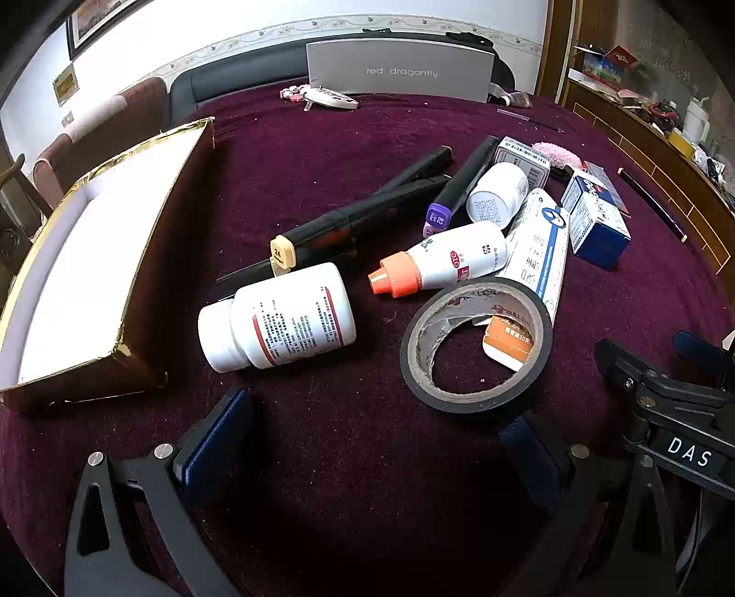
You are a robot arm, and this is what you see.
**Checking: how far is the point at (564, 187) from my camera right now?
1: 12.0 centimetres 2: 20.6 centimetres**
2

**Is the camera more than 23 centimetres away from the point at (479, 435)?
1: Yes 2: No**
2

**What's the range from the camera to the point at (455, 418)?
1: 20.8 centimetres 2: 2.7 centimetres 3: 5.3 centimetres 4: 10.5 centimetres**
4

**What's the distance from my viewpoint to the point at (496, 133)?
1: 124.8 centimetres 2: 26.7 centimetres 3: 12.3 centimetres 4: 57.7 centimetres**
2

